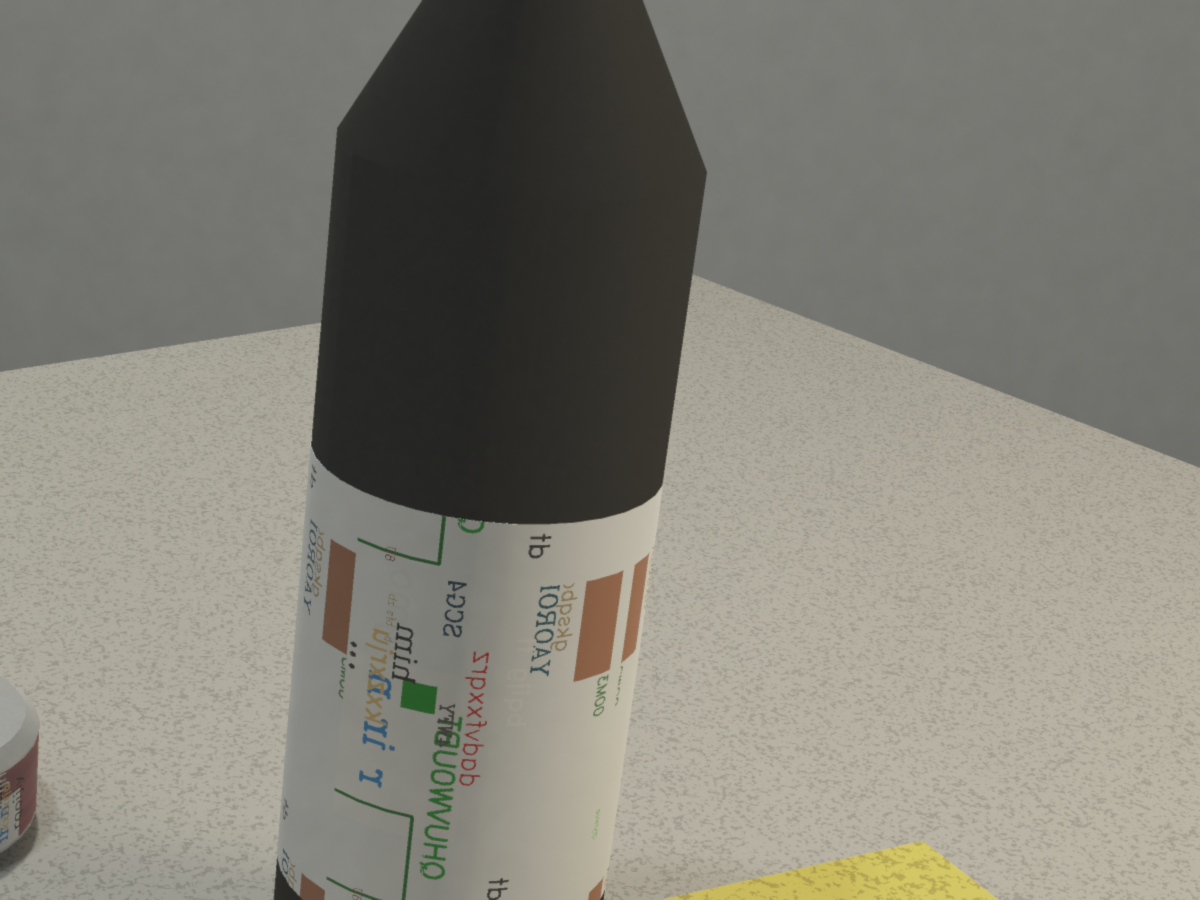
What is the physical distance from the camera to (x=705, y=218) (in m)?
3.086

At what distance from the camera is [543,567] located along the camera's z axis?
0.514 metres

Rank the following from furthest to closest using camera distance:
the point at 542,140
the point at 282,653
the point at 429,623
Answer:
the point at 282,653, the point at 429,623, the point at 542,140

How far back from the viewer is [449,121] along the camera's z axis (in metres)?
0.486

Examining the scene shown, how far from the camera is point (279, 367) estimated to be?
3.500ft

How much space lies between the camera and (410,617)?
0.518m

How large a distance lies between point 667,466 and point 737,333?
227mm

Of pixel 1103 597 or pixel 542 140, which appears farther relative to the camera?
pixel 1103 597

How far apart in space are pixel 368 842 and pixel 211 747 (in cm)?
18.2

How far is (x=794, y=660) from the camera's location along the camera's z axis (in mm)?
826

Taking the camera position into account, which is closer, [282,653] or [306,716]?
[306,716]

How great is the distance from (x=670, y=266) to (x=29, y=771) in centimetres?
26.0

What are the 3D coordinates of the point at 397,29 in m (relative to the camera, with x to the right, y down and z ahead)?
(-0.273, -0.568, 2.980)

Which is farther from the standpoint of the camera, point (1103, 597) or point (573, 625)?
point (1103, 597)

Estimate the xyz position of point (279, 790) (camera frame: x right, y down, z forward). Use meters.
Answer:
(-0.100, 0.106, 0.689)

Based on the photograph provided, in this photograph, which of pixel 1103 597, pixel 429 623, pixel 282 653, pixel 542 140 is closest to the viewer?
pixel 542 140

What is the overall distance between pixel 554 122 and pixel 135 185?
104.36 inches

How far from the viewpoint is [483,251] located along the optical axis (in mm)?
486

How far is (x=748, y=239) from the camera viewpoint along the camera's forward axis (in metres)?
3.099

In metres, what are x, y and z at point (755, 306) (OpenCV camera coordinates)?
(0.089, -0.083, 1.269)

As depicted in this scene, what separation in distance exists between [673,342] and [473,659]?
0.088 meters

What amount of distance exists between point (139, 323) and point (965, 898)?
2624 mm

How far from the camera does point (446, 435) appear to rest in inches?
19.74
